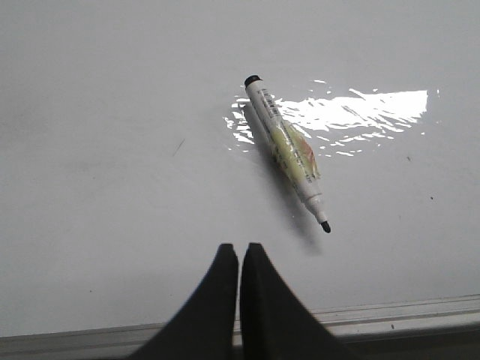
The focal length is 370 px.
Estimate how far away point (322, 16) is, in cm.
34.5
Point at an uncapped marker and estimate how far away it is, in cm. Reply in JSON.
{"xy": [286, 150], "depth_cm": 26.5}
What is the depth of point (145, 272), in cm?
25.4
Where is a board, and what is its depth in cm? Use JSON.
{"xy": [112, 188], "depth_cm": 27.7}
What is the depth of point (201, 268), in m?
0.26
